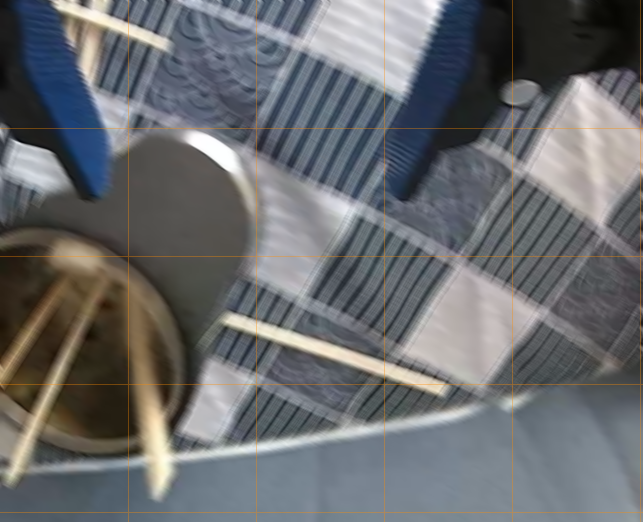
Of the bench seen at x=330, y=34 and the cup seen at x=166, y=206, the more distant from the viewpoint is the bench.
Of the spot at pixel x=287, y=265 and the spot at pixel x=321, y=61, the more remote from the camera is the spot at pixel x=287, y=265.
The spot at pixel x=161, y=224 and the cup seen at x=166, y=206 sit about 18 millimeters from each other.
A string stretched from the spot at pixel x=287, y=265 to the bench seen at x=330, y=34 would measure 144 millimeters.
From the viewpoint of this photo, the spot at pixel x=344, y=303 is 329 millimeters away.
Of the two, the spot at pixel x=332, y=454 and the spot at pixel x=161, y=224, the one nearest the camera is the spot at pixel x=161, y=224.
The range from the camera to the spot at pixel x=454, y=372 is 347 millimeters.
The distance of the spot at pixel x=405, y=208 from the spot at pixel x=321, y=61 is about 99 millimeters.
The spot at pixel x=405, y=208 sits 302 millimeters from the camera.
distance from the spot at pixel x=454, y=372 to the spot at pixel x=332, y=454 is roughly 107 millimeters
